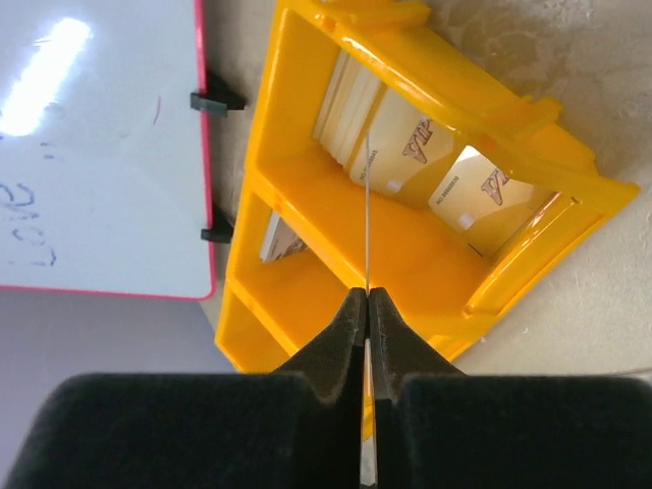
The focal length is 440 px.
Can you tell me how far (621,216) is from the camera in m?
0.21

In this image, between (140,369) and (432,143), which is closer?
(432,143)

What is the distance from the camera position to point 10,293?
596 mm

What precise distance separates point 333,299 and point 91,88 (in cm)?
26.1

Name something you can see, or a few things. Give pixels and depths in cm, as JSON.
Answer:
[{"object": "credit cards", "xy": [403, 153], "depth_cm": 26.5}]

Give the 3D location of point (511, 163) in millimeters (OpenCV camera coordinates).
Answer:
(71, -31, 163)

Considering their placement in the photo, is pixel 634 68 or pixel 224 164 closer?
pixel 634 68

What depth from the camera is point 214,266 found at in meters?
0.53

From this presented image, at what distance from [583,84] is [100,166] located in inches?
15.82

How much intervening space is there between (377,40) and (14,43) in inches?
11.59

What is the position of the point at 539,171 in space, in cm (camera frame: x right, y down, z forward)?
(8.3, -2.8, 16.4)

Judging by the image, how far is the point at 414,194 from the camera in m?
0.28

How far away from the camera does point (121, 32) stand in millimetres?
343

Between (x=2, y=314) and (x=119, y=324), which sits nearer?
(x=2, y=314)

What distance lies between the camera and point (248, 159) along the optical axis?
27.9cm

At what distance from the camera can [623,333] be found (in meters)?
0.23

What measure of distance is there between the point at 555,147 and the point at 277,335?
0.25 metres

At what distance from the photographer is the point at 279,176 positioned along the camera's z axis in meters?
0.28
